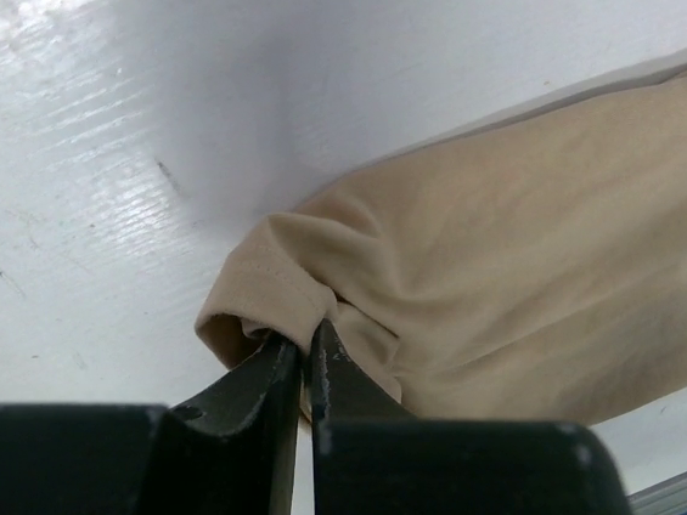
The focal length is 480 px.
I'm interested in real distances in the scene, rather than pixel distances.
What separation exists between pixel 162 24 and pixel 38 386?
0.466 feet

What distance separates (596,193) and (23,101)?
18.6 cm

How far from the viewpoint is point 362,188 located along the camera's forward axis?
15.8cm

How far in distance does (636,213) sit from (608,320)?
0.07m

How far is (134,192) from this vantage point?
0.15 m

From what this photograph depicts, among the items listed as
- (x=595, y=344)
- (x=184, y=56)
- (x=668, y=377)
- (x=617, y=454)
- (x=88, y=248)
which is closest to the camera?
(x=184, y=56)

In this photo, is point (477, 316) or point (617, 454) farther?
point (617, 454)

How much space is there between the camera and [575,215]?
178 mm

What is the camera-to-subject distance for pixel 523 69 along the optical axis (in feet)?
0.52

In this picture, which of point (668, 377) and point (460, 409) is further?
point (668, 377)

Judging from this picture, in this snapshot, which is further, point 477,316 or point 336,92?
point 477,316

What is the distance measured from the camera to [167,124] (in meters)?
0.14

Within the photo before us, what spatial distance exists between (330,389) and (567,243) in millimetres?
135

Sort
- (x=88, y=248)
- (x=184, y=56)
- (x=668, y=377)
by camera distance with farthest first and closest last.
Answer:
(x=668, y=377)
(x=88, y=248)
(x=184, y=56)

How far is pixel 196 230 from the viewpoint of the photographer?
0.520 feet

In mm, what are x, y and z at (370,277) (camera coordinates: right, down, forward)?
(9, 7, 169)

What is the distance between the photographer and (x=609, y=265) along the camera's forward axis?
198 mm

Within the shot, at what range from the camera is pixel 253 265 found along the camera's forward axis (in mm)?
143

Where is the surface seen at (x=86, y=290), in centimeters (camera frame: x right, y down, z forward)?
(-8.9, 1.2, 16.0)

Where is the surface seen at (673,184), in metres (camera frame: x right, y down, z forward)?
(0.123, -0.027, 0.181)

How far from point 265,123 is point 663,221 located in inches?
6.30

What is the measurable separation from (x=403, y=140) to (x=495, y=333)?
94mm

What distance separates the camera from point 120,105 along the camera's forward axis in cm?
13.2
